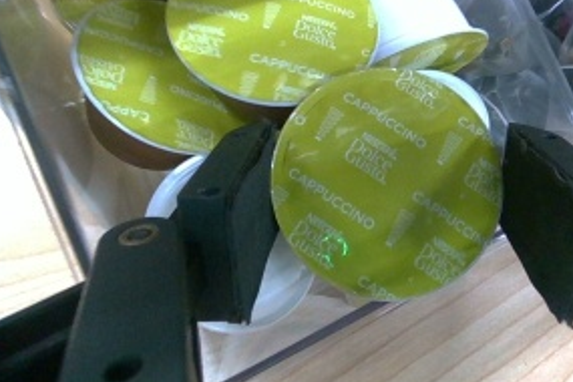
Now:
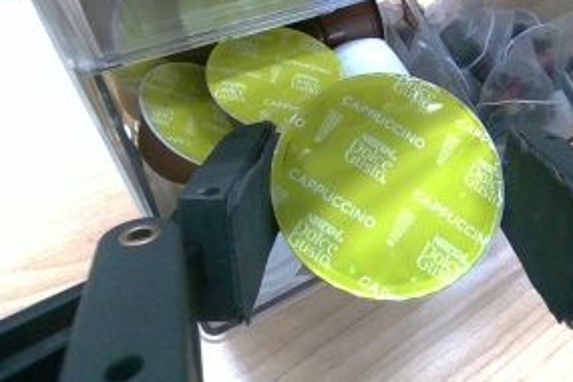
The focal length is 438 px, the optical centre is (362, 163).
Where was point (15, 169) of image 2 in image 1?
out of view
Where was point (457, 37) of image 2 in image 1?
out of view
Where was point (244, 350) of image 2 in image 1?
hidden
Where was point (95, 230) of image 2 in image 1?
hidden
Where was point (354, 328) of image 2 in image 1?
[378, 355]
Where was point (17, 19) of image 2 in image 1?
out of view
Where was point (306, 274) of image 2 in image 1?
[308, 323]
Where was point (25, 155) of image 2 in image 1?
out of view
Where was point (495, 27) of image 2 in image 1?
out of view
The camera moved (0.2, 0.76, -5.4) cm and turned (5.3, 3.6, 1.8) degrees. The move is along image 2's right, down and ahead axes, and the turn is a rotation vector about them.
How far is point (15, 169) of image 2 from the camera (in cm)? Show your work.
In image 1: out of view, so can't triangulate
Depth ≈ 25.3 cm
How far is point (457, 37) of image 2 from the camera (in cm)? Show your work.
In image 1: out of view, so can't triangulate
Depth ≈ 25.2 cm
